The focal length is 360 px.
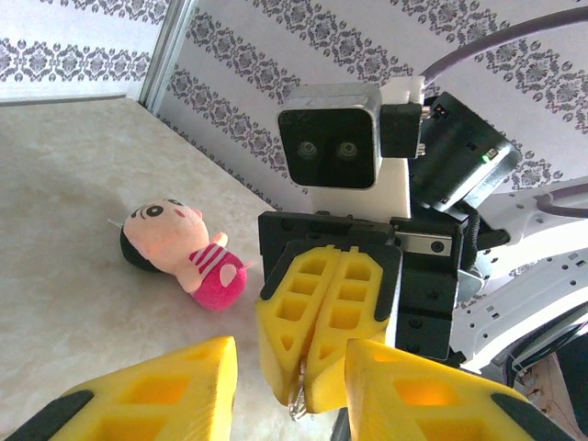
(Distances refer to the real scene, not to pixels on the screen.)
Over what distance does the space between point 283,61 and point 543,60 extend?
46.2cm

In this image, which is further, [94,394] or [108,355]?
[108,355]

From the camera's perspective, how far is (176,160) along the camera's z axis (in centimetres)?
73.4

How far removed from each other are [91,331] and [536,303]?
0.495 m

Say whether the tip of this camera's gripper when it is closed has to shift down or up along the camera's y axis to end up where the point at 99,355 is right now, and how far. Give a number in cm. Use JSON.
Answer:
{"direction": "down", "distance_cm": 10.5}

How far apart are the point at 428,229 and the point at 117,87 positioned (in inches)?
32.18

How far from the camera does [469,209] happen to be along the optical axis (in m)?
0.252

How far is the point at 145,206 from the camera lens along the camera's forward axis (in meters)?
0.463

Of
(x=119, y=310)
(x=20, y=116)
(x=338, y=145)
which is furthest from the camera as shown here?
(x=20, y=116)

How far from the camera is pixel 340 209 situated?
19.3 centimetres

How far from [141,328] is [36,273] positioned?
13.3 centimetres

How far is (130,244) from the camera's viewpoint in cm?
44.8

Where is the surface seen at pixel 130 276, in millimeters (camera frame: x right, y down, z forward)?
(-206, 69, 472)

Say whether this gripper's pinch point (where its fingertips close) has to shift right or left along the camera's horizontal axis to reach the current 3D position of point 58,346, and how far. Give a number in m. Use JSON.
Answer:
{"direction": "left", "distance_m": 0.234}

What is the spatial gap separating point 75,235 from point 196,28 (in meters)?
0.555

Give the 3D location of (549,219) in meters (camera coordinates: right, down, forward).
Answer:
(0.220, -0.004, 0.300)

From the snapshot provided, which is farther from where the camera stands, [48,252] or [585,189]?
[48,252]

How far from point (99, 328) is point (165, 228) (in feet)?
0.439

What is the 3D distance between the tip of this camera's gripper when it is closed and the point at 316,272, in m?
0.067

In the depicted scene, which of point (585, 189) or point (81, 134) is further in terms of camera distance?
point (81, 134)

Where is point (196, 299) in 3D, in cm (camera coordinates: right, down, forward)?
(-12.0, 10.0, 47.3)

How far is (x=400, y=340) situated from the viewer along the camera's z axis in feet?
0.612

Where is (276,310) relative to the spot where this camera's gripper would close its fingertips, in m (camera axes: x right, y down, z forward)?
(-0.005, -0.001, 0.046)

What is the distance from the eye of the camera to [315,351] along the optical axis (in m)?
0.124

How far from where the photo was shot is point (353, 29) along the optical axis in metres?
0.674

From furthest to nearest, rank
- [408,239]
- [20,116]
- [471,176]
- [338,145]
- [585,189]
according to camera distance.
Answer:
[20,116]
[585,189]
[471,176]
[408,239]
[338,145]

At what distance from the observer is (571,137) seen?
23.78 inches
